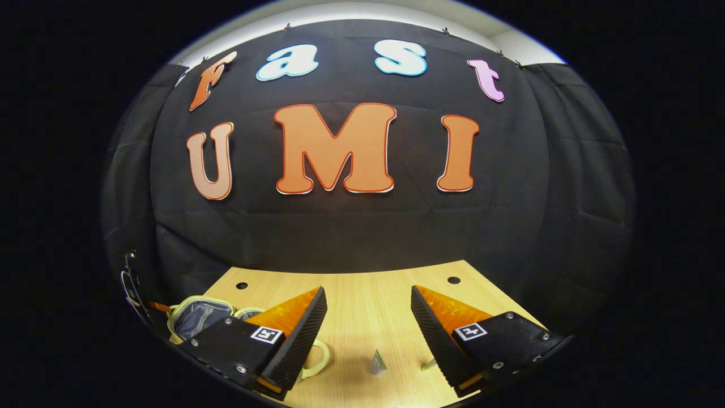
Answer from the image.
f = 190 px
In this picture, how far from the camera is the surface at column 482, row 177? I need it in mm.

574 millimeters

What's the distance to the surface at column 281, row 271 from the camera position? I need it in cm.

65.4 centimeters

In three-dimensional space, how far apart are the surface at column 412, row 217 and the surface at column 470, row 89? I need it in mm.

604 millimeters

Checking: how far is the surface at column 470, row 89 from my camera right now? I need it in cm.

43.6 centimeters

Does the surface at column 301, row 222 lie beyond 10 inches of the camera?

Yes

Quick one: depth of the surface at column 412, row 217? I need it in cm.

60.3 centimeters

